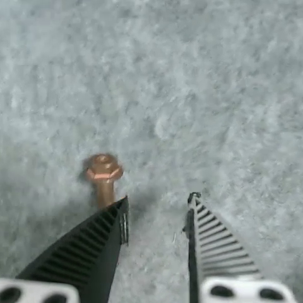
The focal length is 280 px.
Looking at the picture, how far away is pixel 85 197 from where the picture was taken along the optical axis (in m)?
0.167

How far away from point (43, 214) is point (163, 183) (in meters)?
0.078

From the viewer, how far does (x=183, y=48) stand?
0.132 meters

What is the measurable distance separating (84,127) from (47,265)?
0.082 metres

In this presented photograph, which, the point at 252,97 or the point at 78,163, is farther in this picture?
the point at 78,163

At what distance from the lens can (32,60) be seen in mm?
139

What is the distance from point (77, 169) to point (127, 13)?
3.32 inches

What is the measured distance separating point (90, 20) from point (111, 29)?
0.033ft

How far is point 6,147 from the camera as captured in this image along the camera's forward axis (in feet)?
0.518

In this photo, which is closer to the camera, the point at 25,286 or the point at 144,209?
the point at 25,286

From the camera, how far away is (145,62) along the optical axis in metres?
0.135

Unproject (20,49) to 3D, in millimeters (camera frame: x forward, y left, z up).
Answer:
(137, 64, 50)

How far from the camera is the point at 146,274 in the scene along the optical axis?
0.611 ft

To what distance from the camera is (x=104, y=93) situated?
0.142m

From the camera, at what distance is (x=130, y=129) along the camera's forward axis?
0.149 meters

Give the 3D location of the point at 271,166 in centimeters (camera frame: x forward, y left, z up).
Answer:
(15.2, -6.2, -0.8)

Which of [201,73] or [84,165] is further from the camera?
[84,165]
